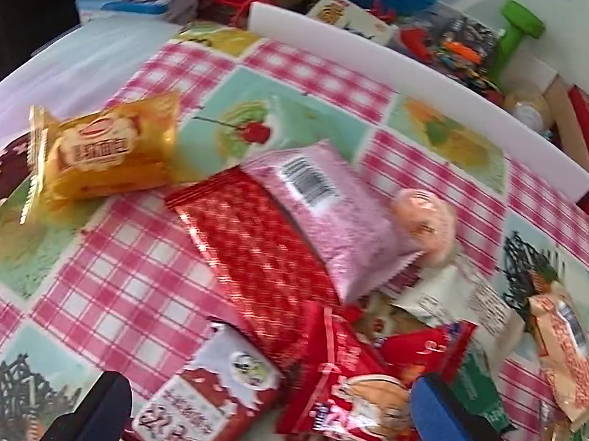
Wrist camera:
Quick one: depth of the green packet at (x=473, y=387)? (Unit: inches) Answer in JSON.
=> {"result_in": 6.8}
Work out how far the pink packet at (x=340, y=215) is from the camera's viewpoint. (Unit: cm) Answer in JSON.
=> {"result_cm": 20.0}
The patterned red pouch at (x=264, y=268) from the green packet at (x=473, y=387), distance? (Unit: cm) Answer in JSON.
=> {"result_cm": 13.2}
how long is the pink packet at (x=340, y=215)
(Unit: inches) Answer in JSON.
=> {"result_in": 3.8}
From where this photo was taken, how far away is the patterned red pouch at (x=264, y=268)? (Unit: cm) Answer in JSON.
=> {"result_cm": 20.5}
